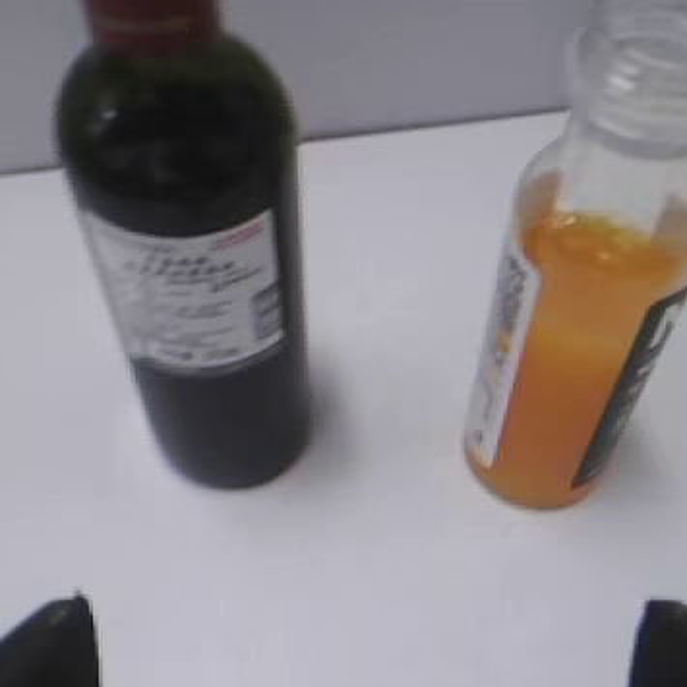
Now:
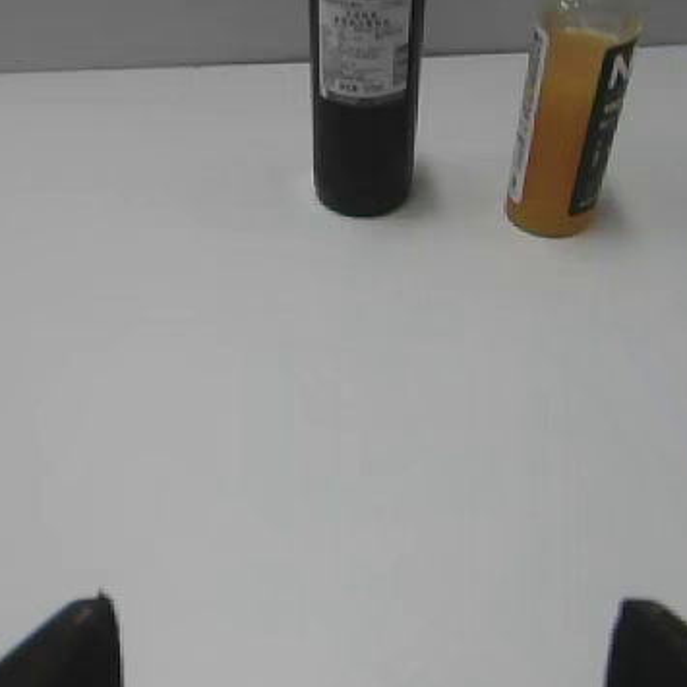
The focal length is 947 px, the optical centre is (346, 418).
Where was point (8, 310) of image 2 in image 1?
out of view
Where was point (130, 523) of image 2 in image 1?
out of view
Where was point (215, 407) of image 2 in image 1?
out of view
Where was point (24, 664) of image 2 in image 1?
on the gripper
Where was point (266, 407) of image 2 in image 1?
out of view
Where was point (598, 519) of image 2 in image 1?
out of view
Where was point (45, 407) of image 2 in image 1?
out of view
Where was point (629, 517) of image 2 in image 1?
out of view
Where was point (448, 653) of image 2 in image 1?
out of view
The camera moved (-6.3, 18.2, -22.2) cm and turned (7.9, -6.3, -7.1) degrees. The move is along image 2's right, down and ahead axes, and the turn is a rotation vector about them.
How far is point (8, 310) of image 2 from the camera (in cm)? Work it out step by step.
Same point in image 1: out of view, so can't triangulate
Depth ≈ 50.0 cm
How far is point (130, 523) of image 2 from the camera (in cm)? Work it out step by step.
Same point in image 1: out of view, so can't triangulate
Depth ≈ 40.9 cm
